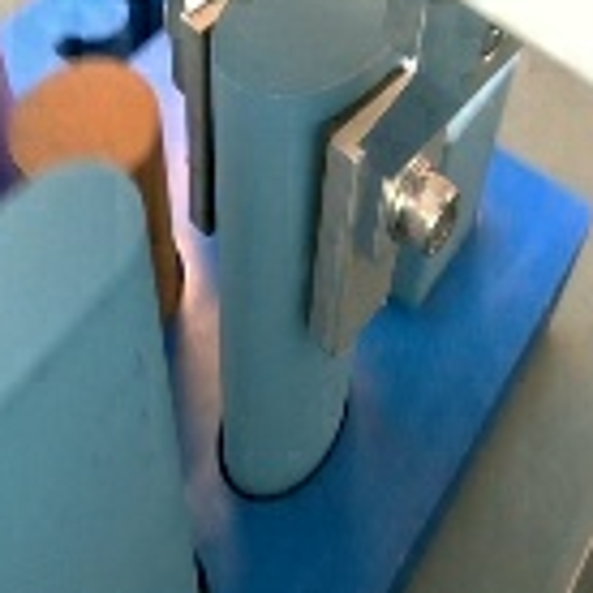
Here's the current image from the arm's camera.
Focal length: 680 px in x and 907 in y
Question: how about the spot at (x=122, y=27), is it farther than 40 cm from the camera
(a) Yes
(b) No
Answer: (b)

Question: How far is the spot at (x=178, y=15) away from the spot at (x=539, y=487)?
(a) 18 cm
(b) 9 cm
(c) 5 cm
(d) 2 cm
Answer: (a)

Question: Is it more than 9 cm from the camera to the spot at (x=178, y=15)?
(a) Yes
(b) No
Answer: (a)

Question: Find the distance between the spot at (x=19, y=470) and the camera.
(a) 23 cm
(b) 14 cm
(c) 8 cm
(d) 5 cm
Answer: (c)

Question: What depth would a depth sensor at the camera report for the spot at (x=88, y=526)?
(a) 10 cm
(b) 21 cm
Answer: (a)

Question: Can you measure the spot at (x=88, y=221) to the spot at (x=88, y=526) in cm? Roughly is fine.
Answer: 4 cm

